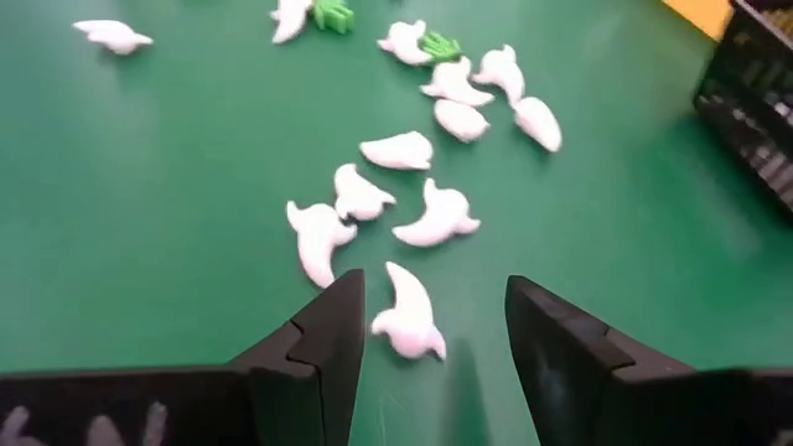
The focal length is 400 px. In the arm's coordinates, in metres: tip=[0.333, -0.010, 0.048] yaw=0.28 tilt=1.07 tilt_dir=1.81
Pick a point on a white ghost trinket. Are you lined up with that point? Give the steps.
White ghost trinket: at (409, 315)
Where the gripper would land if lowered straight down: (425, 337)
Gap right in the image: about -0.005 m
Gap up in the image: about 0.008 m
Image right, in the arm's axes = (cos(yaw), sin(yaw)) = (cos(0.28), sin(0.28)) = (0.961, 0.276)
Image up, in the arm's axes = (-sin(yaw), cos(yaw)) = (-0.276, 0.961)
Move = gap right * image right + gap up * image up = -0.005 * (0.961, 0.276) + 0.008 * (-0.276, 0.961) = (-0.007, 0.006) m
New position = tip + move = (0.333, -0.010) + (-0.007, 0.006) = (0.326, -0.004) m
Distance to move = sqrt((-0.007)^2 + 0.006^2) = 0.009 m
Lined up (within 0.02 m)? 0.009 < 0.02, so yes
